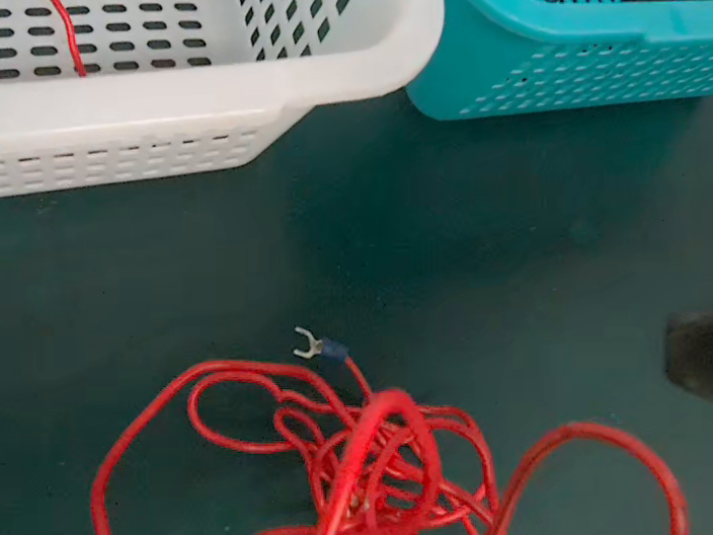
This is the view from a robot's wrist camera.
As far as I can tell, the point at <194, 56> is 291 mm from the camera.
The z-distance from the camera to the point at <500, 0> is 213 mm.
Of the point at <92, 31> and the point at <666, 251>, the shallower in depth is the point at <92, 31>.
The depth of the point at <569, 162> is 342 mm.
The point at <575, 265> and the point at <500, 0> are 141 mm apart.
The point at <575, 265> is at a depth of 319 mm.
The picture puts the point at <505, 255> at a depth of 308 mm.
